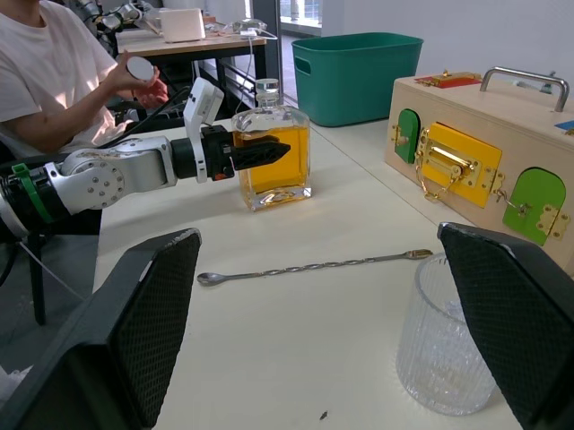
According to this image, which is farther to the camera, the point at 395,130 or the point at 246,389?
the point at 395,130

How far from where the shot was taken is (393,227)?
1.385ft

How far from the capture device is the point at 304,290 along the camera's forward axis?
0.343 metres

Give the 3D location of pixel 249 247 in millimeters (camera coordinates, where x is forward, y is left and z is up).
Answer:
(402, 42, -43)

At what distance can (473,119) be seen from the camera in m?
0.395

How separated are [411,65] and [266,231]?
49.6 centimetres

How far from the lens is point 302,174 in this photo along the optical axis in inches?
18.15

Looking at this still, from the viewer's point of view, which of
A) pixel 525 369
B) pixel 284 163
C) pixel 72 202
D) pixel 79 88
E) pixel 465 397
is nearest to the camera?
pixel 525 369

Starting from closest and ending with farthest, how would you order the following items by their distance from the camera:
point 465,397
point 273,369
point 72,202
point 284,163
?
point 465,397 → point 273,369 → point 72,202 → point 284,163

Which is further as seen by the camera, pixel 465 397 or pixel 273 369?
pixel 273 369

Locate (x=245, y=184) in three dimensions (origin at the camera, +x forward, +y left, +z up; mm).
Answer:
(454, 53, 32)

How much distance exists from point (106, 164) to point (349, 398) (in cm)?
31.4

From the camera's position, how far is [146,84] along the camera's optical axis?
849mm

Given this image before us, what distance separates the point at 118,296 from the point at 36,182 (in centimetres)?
35.6

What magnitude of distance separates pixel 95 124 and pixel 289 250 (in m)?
0.814

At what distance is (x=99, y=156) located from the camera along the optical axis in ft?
1.190

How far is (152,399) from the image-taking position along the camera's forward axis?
68 mm

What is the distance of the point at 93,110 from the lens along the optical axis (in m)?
0.888

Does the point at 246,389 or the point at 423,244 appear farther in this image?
the point at 423,244

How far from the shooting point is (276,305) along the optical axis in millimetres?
328

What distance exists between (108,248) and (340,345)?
0.282m

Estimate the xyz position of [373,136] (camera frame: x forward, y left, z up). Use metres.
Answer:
(0.667, -0.165, 0.139)
